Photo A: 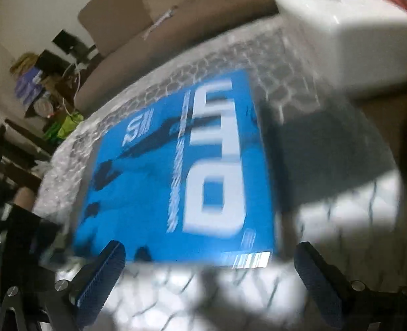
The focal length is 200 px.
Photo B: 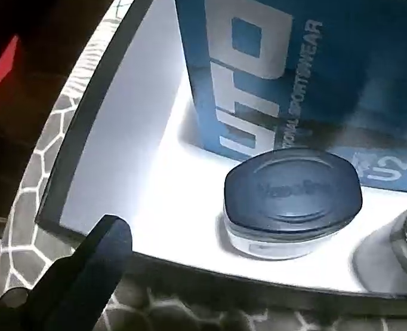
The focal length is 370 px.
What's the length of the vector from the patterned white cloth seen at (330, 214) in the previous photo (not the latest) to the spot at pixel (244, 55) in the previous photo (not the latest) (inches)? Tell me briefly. Straight line: 11 inches.
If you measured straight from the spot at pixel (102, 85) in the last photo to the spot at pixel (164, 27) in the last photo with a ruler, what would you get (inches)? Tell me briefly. Around 3 inches.
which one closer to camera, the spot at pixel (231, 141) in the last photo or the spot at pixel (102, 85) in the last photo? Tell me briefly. It's the spot at pixel (102, 85) in the last photo.
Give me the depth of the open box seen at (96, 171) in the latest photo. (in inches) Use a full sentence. The camera is 7 inches from the open box seen at (96, 171) in the latest photo.
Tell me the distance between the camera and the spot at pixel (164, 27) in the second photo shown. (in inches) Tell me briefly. It's about 9 inches away.
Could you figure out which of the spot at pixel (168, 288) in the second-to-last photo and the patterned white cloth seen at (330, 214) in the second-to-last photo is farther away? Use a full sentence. The spot at pixel (168, 288) in the second-to-last photo, it's more distant.
